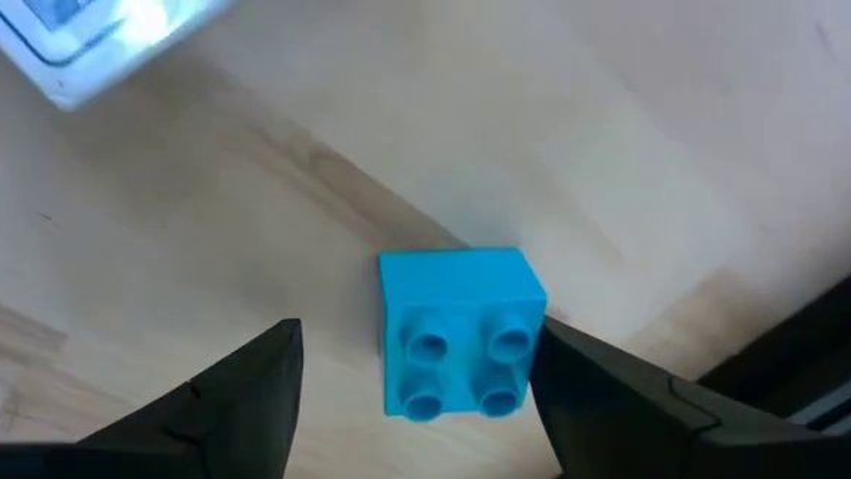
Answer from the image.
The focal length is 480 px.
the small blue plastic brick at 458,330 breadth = 3.2 centimetres
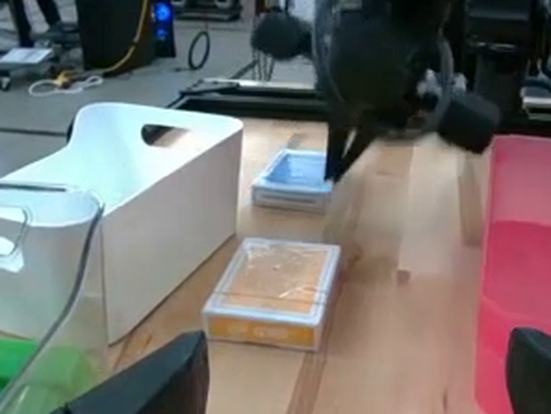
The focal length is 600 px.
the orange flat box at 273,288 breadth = 6.9 centimetres
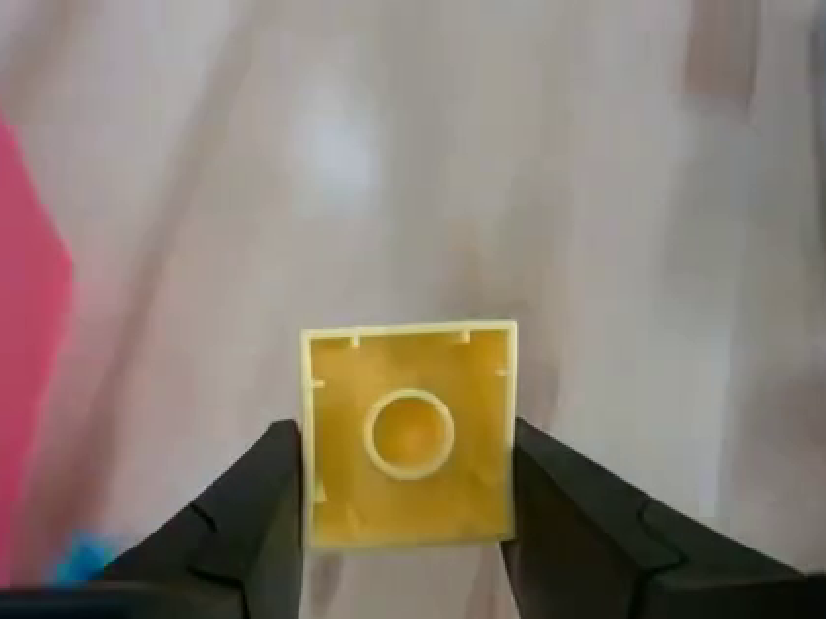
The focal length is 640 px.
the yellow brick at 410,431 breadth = 3.0 centimetres
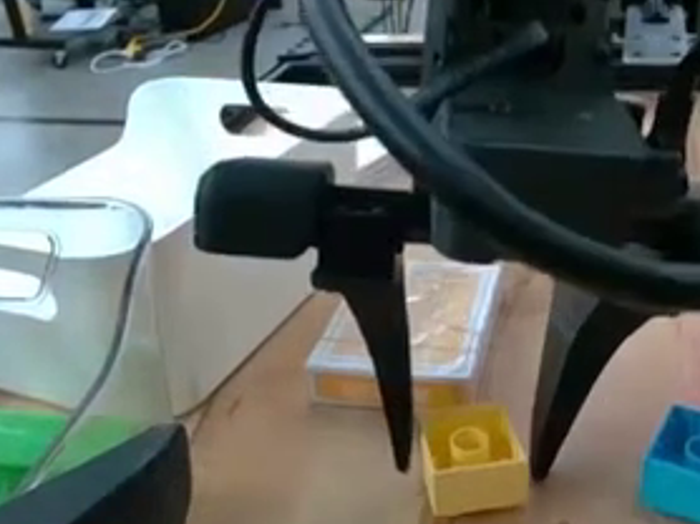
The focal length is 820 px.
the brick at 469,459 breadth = 3.2 centimetres
